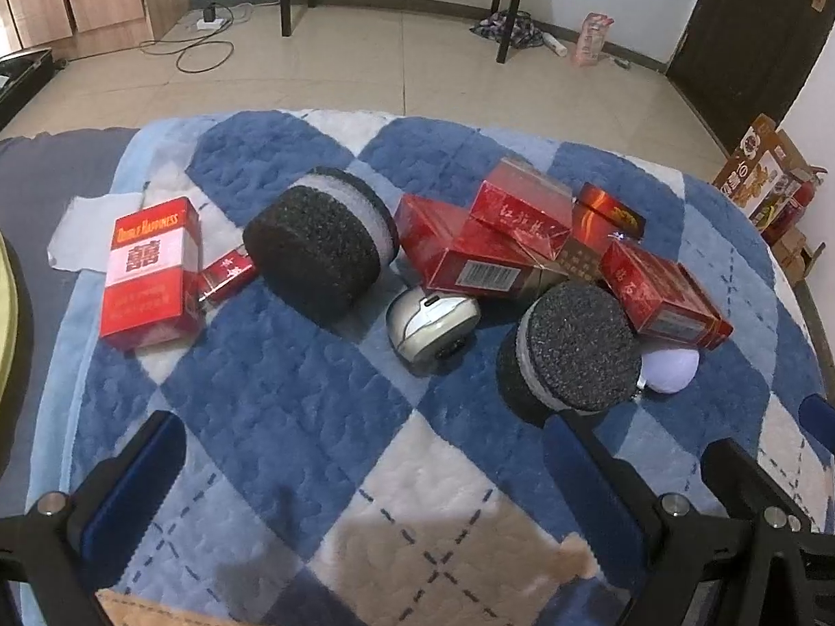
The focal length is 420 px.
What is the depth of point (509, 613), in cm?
14.5
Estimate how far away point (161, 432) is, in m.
0.090
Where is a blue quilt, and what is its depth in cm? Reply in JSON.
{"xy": [264, 392], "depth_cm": 20.3}
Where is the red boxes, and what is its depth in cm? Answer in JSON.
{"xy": [469, 255], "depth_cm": 17.5}
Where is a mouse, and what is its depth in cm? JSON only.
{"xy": [433, 320], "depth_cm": 18.4}
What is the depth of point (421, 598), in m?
0.151
